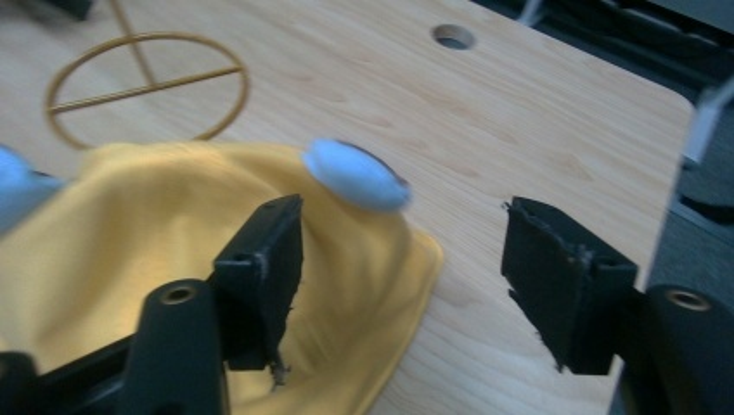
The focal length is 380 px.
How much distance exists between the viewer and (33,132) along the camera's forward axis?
0.29 m

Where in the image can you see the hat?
(173, 260)

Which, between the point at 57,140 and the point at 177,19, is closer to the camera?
the point at 57,140

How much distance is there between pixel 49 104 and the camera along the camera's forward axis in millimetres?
306

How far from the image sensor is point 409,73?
376 millimetres

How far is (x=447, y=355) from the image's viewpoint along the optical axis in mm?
229

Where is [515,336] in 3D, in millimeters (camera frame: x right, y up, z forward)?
(95, -82, 239)

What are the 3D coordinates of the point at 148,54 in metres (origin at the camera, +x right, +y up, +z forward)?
(-0.205, 0.146, 0.351)

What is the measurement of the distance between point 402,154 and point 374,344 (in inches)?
6.35

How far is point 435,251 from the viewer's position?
262 millimetres

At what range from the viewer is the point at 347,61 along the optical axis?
37.6 cm

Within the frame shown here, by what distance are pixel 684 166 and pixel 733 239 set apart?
0.871 ft

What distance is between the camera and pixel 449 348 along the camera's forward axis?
9.09 inches

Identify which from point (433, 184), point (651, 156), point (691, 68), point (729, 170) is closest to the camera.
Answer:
point (433, 184)

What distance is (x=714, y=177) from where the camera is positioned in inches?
47.12

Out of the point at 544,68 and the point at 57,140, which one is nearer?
the point at 57,140

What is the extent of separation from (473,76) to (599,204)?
6.83 inches

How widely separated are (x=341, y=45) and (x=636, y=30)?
5.973 ft
